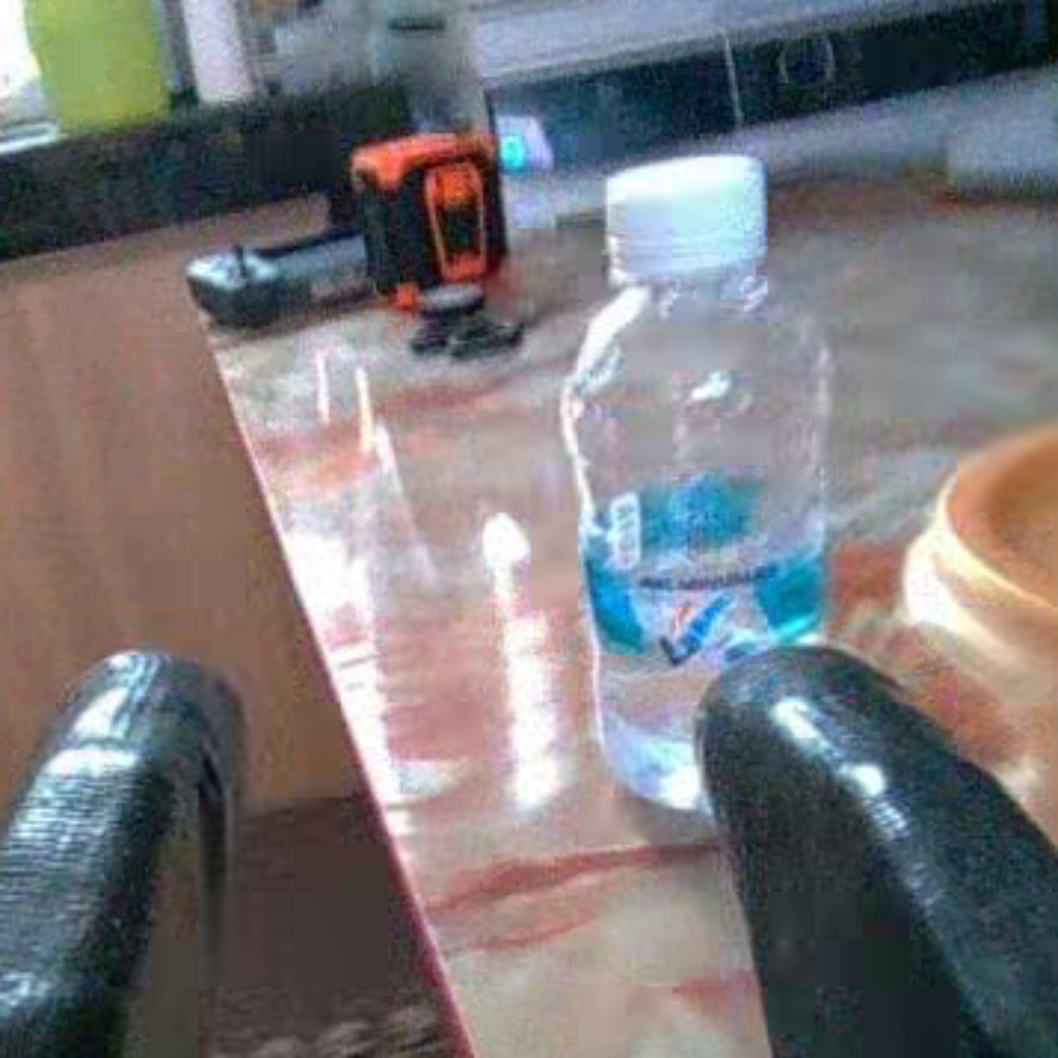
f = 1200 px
Compared with the white cap near <689, 211>, does the bottle near <694, 404> have more room between it and the photo's top edge?
Yes.
If this photo were flipped upside down, would the bottle near <694, 404> appear above the white cap near <689, 211>?
Yes.
